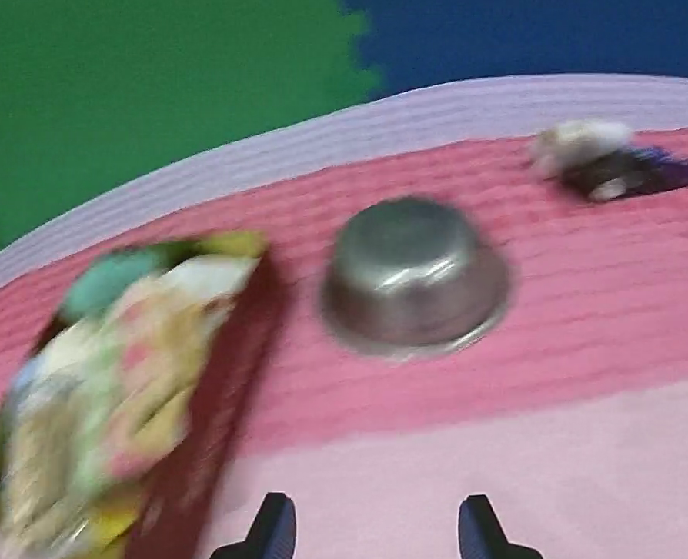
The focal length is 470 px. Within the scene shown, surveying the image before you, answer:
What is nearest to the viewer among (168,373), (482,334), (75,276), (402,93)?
(168,373)

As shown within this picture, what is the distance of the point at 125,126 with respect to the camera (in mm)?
553

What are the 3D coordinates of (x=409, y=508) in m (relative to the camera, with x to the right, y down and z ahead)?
(0.029, 0.103, 0.194)

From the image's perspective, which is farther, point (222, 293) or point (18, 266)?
point (18, 266)

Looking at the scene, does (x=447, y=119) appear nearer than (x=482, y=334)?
No

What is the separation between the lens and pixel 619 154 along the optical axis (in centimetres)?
31.4

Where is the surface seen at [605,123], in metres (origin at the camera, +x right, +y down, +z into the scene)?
(0.199, -0.133, 0.320)

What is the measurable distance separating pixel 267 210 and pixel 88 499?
301 mm

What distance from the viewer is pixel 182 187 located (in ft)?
1.716

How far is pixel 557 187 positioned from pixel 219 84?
403 mm

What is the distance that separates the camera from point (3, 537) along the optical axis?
16.7 cm

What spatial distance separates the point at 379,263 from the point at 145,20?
1.482 feet

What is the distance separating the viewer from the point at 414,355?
0.258 m

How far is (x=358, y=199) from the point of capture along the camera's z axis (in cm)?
39.9

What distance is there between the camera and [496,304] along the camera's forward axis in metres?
0.263

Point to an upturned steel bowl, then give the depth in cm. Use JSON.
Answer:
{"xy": [415, 279], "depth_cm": 25.2}

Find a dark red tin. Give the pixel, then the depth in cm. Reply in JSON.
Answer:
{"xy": [222, 402], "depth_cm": 23.9}

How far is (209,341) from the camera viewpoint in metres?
0.241

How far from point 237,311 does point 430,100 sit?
36.7 cm

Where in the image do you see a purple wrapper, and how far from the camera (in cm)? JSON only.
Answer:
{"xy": [638, 171], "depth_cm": 30.7}
